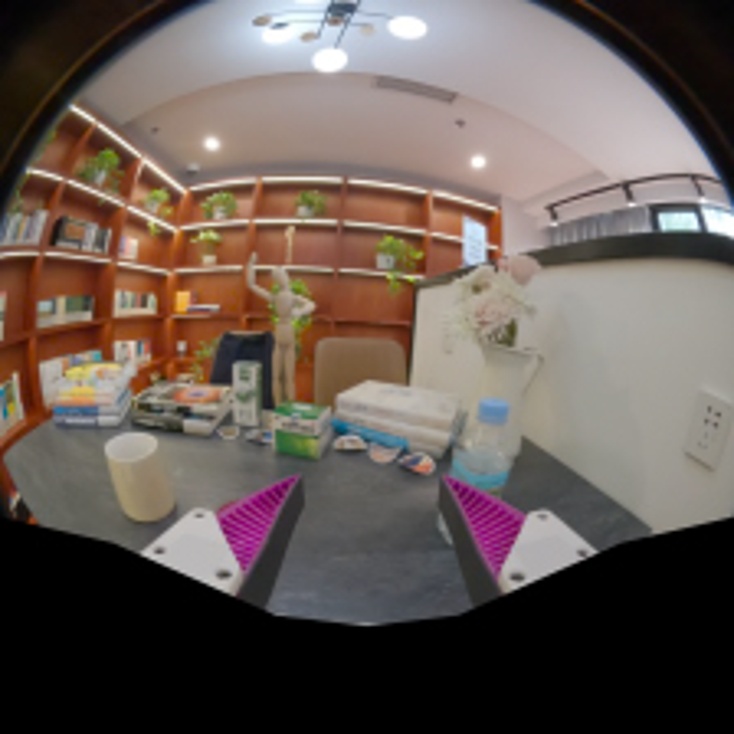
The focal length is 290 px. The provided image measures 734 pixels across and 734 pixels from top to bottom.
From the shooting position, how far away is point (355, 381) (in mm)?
1185

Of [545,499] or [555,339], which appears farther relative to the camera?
[555,339]

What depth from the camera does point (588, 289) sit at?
390 mm

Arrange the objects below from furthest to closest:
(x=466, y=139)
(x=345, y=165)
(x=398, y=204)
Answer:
(x=398, y=204) → (x=345, y=165) → (x=466, y=139)

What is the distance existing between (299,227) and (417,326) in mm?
1575

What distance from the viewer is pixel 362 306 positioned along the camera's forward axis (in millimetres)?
2479

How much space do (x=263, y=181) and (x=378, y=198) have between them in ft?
3.539

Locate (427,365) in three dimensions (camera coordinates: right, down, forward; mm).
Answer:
(269, 0, 1295)

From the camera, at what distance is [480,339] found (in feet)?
1.442

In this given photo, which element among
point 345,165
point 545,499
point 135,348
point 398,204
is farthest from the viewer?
point 398,204

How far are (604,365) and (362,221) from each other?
7.625ft

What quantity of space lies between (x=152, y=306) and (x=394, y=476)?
2.631 metres

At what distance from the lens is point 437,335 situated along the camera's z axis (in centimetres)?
118.1

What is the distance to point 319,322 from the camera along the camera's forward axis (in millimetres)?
2432

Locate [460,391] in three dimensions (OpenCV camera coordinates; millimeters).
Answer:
(317, 91, 956)

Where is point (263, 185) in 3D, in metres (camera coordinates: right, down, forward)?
(-0.963, -1.652, 2.107)

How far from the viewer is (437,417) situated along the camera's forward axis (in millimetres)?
489

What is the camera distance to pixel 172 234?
6.787ft

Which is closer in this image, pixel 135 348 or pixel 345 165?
pixel 135 348

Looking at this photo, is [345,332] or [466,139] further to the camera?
[345,332]

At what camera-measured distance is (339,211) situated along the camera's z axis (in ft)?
7.557

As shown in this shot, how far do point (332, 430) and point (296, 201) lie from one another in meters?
2.411

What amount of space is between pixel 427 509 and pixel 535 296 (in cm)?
50.4
